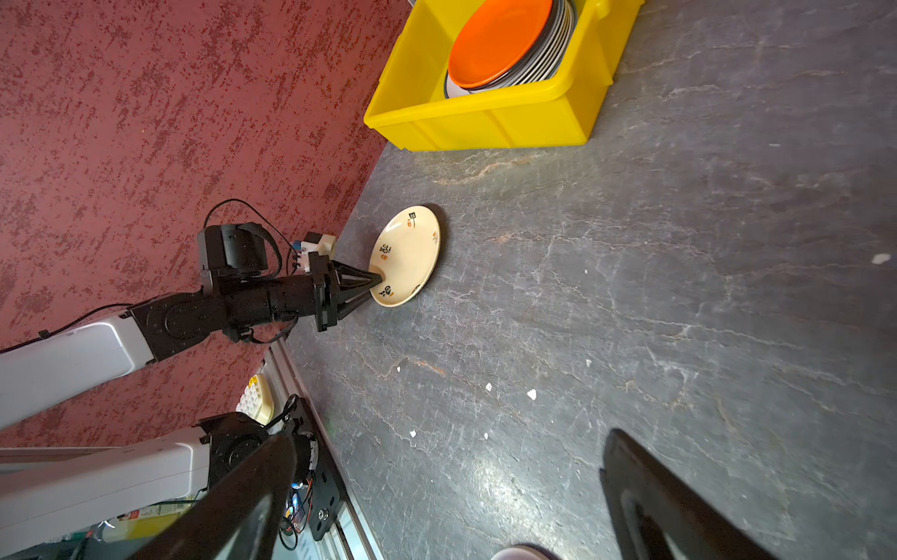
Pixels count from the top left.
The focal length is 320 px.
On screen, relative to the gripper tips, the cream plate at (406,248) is higher.
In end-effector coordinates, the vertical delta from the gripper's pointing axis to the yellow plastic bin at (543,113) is 78 mm up.
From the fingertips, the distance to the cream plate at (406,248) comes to 414 mm.
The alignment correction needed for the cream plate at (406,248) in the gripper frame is 52 mm left and 104 mm down.
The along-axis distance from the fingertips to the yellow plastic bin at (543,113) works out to 294 mm.
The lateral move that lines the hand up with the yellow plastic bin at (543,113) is 107 mm right.
